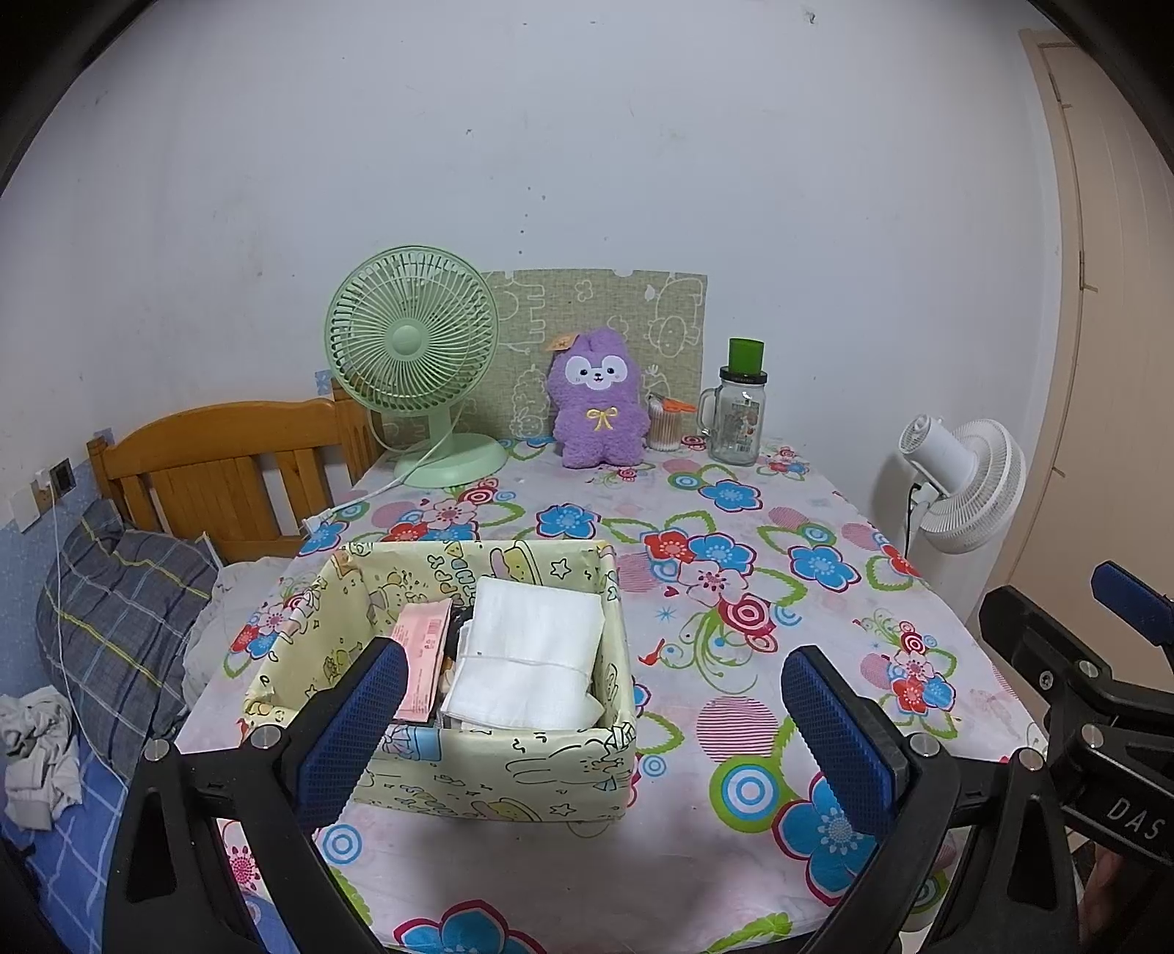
Looking at a see-through print of this image from behind, is the purple plush toy to the right or left of the white fan? Right
Drawing a vertical line through the purple plush toy, how many of the white fan and the purple plush toy lie strictly to its left in the picture: one or none? None
